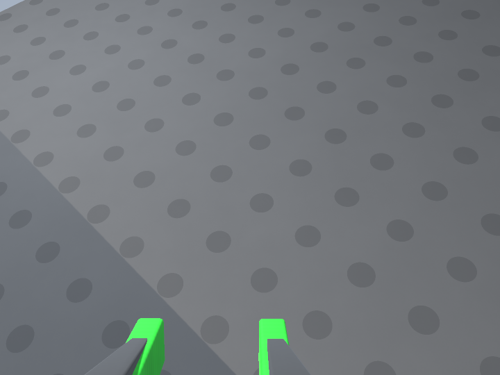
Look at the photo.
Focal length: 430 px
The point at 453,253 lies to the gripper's right.
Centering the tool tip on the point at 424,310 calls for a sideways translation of 112 mm to the right.
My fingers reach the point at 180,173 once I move 43 mm to the left, 16 mm up and 224 mm forward.
